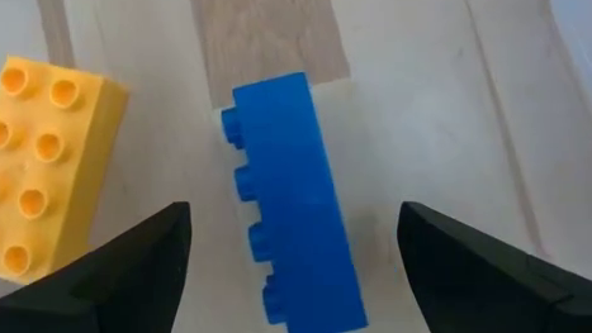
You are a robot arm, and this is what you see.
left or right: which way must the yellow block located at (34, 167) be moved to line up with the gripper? Right
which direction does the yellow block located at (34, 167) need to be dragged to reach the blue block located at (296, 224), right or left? Right
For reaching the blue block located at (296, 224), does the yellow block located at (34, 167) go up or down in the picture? Down
